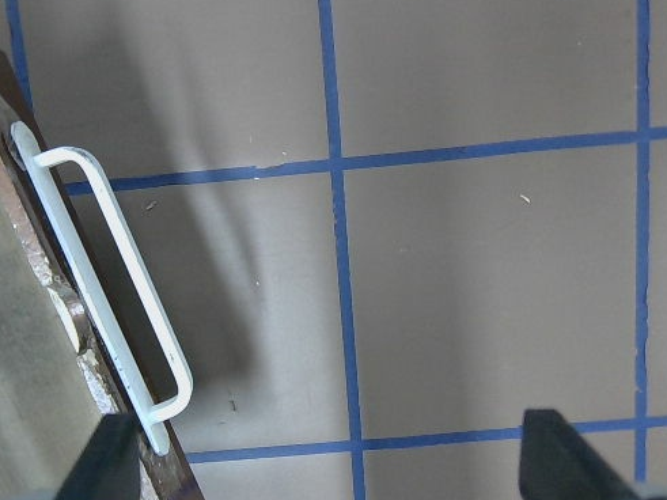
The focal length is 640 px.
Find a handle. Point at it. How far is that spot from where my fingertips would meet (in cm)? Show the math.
Where the fingertips would meet: pixel (328, 425), depth: about 15.9 cm
Handle: pixel (152, 415), depth: about 36.9 cm
Forward = object depth - fingertip depth = 36.9 - 15.9 = 21.0 cm
Right of the fingertips: about -8.7 cm
Down from the fingertips: about 4.5 cm
Distance = sqrt(forward^2 + right^2 + down^2) = sqrt(21.0^2 + (-8.7)^2 + 4.5^2) = 23.2 cm
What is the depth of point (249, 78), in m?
0.491
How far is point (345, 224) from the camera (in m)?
0.512
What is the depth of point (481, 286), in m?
0.519
